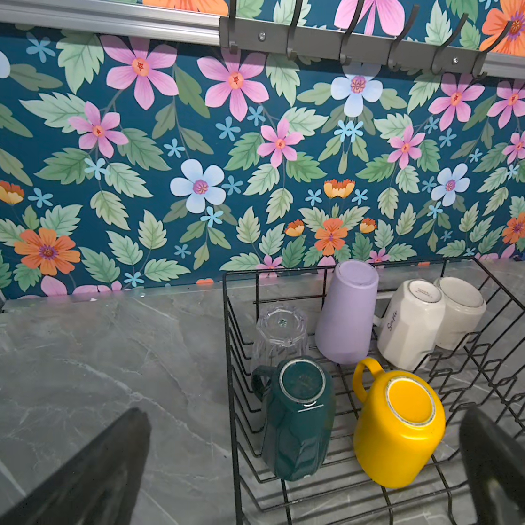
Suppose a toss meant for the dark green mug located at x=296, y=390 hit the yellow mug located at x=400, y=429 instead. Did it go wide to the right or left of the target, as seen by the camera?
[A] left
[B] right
B
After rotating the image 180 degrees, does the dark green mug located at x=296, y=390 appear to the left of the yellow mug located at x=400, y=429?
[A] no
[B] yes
A
